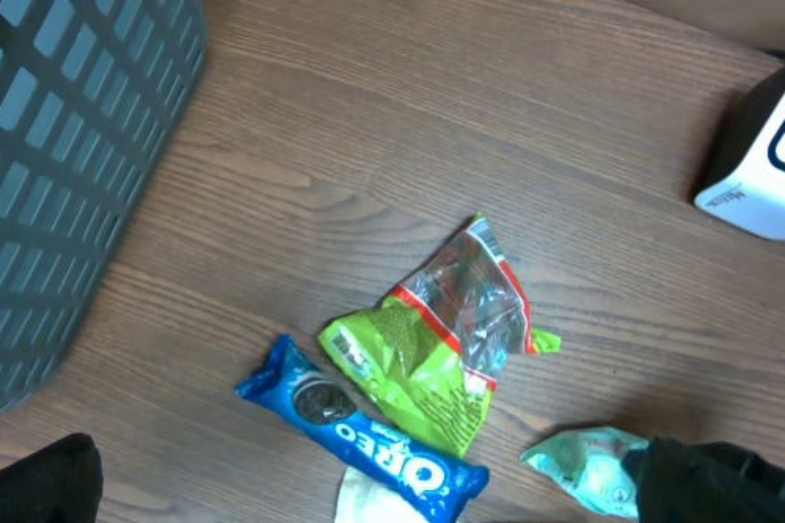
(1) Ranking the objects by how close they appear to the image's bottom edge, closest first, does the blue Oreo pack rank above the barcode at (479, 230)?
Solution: Yes
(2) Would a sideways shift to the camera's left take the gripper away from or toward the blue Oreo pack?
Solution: Away from
